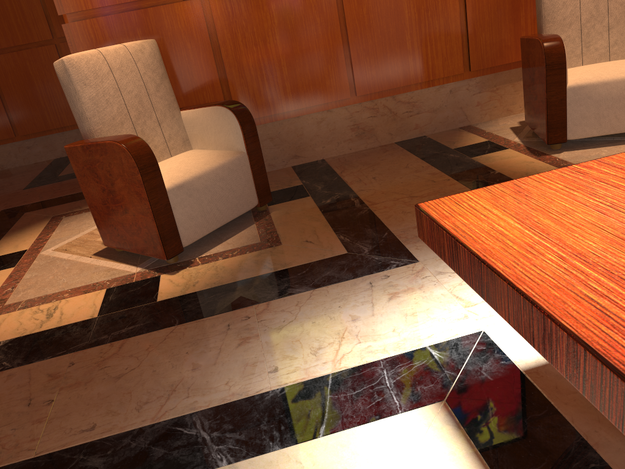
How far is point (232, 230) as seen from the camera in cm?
274

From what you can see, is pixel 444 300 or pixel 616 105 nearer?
pixel 444 300

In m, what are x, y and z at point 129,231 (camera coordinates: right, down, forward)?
(-0.85, 0.08, 2.51)

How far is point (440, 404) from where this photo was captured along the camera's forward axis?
1372 mm

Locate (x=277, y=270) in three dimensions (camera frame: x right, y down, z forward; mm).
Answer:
(-145, 239, 2231)

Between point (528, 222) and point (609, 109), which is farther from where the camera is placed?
point (609, 109)

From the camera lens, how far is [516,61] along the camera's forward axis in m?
3.66

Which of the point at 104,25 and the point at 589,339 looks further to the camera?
the point at 104,25

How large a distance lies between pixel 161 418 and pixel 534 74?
2.63 metres

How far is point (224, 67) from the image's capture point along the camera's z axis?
3.32 metres

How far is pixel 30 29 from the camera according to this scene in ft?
16.2

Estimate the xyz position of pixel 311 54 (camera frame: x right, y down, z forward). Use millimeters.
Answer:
(-6, -988, 3379)

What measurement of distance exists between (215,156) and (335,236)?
745mm

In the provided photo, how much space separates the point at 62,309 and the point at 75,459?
965mm

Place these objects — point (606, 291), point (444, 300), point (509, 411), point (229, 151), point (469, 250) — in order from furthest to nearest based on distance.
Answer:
point (229, 151)
point (444, 300)
point (509, 411)
point (469, 250)
point (606, 291)

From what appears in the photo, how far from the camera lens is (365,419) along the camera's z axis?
4.50ft

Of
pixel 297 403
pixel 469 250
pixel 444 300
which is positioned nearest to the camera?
pixel 469 250

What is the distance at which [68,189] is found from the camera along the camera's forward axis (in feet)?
13.6

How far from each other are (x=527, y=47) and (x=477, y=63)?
50 cm

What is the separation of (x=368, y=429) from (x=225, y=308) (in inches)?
33.2

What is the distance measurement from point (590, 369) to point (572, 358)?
4 cm

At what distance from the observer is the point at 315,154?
363 centimetres

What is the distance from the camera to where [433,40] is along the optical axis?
138 inches
